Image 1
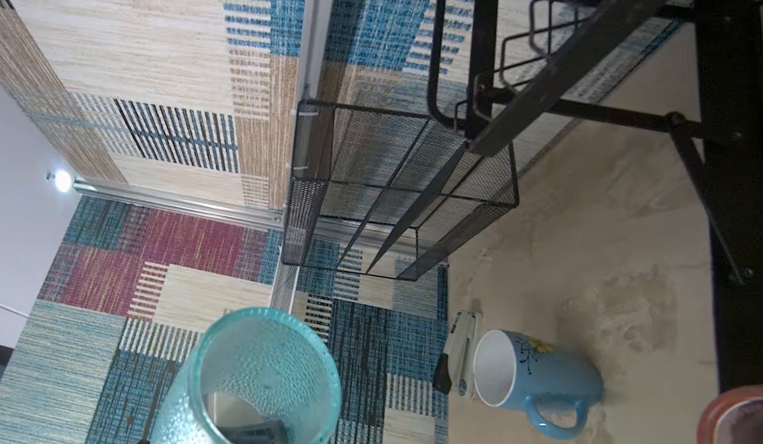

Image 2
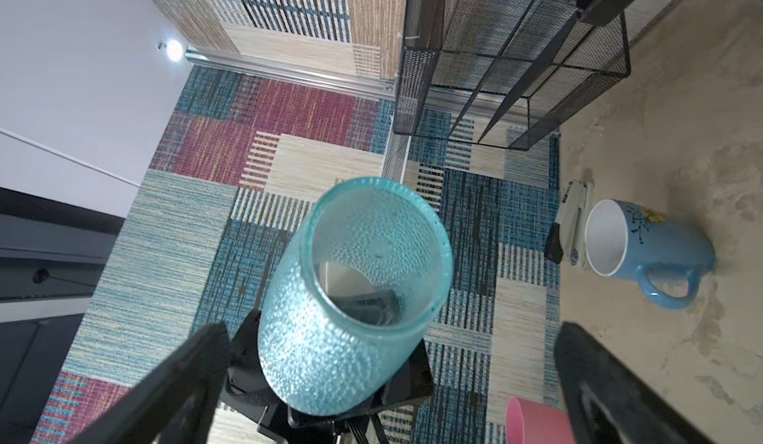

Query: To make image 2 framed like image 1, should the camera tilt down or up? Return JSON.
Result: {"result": "up"}
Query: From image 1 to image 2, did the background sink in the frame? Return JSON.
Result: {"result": "no"}
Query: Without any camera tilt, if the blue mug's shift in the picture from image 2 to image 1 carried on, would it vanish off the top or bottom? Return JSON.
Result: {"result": "bottom"}
